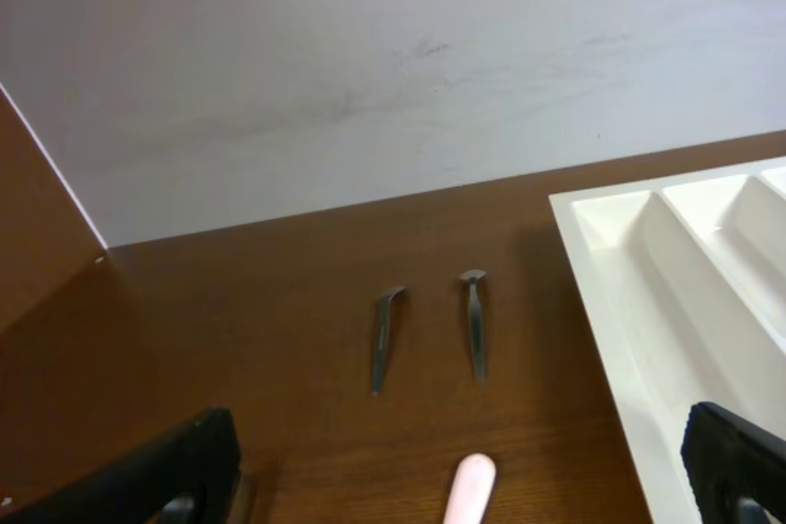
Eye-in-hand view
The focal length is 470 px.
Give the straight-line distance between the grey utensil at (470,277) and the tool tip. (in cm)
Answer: 33.6 cm
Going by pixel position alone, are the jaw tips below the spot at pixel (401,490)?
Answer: no
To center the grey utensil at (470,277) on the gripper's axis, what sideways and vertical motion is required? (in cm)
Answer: right 0.5 cm / down 12.9 cm
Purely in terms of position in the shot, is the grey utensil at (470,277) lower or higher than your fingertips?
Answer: higher
